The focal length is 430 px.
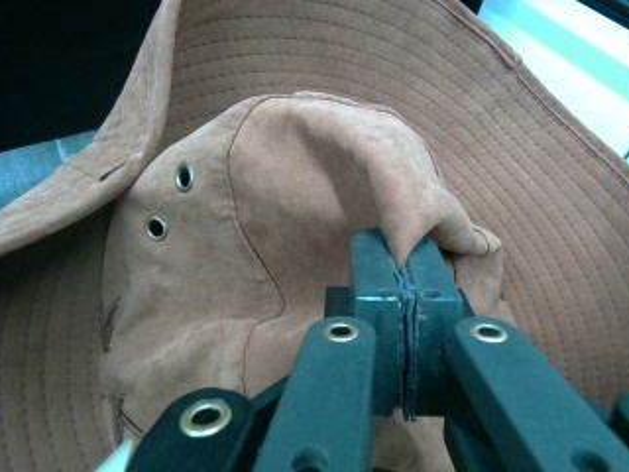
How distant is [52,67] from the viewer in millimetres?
1140

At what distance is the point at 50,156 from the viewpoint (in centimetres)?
140.8

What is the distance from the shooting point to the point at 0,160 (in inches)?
54.52

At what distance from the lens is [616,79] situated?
1.175 meters

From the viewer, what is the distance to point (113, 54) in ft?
3.908

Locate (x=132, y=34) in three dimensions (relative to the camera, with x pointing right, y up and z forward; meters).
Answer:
(-0.479, 0.536, 1.173)

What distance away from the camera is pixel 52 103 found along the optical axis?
1.220 metres

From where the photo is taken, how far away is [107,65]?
1.211 m

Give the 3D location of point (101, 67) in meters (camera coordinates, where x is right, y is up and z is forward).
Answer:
(-0.577, 0.458, 1.210)

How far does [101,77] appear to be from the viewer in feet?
4.038

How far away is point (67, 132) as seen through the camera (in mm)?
1322
